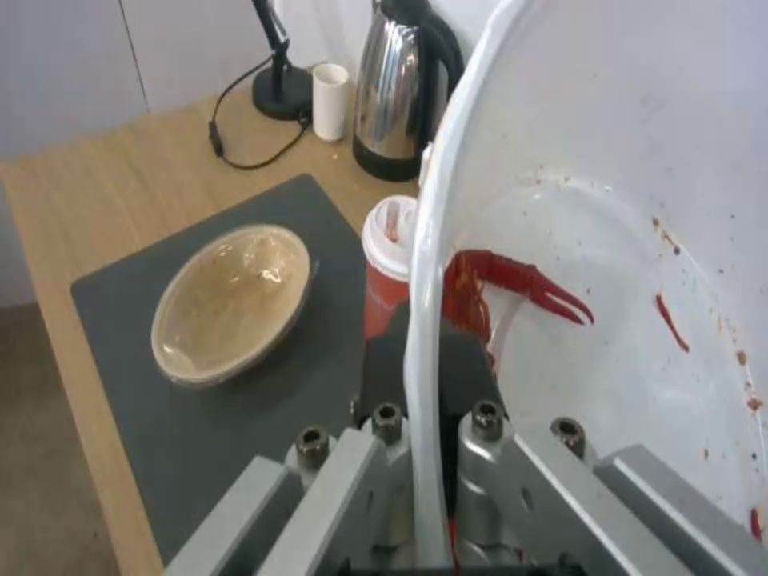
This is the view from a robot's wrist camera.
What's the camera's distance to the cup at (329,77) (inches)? That's 30.8 inches.
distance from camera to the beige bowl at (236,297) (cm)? About 54.1 centimetres from the camera.
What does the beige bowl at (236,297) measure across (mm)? About 153 millimetres, judging by the image.
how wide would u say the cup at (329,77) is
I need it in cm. Just about 6.9 centimetres.
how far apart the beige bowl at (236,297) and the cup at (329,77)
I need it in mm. The distance is about 419 millimetres.
